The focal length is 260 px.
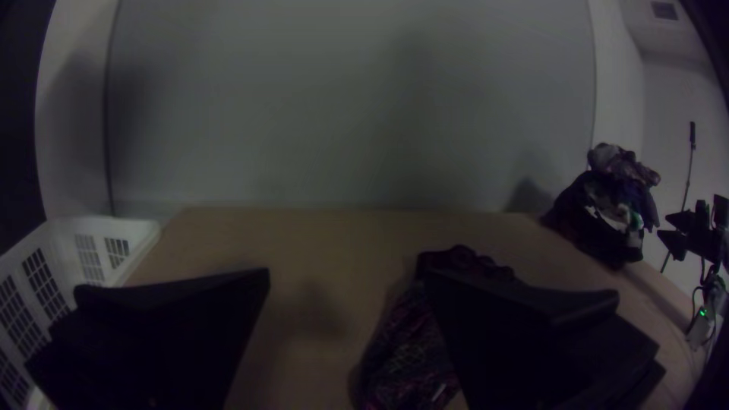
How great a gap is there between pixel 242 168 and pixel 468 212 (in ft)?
1.891

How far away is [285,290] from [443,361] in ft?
0.625

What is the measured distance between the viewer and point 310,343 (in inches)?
8.73

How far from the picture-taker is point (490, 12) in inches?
20.21

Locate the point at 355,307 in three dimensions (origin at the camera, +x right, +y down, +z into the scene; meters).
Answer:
(0.011, 0.108, 0.275)

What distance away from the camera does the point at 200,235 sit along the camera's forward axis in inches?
15.11

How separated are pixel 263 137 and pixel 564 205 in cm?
78.7

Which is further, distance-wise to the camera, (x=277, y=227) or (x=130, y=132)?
(x=130, y=132)

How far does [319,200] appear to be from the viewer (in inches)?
26.61

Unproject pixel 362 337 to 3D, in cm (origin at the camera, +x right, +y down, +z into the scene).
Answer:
(1.6, 12.5, 23.5)

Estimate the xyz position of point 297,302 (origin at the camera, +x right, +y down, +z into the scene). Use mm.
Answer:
(-54, 103, 275)

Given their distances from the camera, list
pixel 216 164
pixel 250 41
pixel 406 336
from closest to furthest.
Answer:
1. pixel 406 336
2. pixel 250 41
3. pixel 216 164

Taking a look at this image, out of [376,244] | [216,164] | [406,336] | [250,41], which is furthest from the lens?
[216,164]

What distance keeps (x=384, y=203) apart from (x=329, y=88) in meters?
0.336

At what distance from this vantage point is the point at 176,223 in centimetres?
40.8

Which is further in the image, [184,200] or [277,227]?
[184,200]

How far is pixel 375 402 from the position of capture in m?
0.161

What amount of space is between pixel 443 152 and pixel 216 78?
2.029 feet

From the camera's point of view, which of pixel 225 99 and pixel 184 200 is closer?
pixel 225 99

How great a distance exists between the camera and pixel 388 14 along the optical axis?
504 mm

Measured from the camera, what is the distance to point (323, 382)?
0.597 feet

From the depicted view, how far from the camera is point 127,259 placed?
10.69 inches

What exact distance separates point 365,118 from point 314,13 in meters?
0.296
